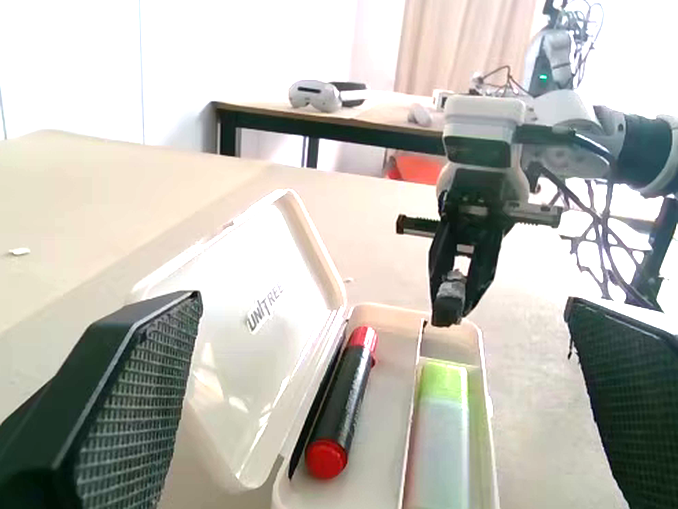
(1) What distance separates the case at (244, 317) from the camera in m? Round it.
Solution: 0.24
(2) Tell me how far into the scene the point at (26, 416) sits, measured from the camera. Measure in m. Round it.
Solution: 0.06
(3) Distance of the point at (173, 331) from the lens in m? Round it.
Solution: 0.09
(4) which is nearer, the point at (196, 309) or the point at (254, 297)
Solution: point at (196, 309)
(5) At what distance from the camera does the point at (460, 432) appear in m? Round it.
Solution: 0.27
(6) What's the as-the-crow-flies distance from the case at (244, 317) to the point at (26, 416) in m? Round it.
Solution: 0.18
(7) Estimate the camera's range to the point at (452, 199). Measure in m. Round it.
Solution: 0.35
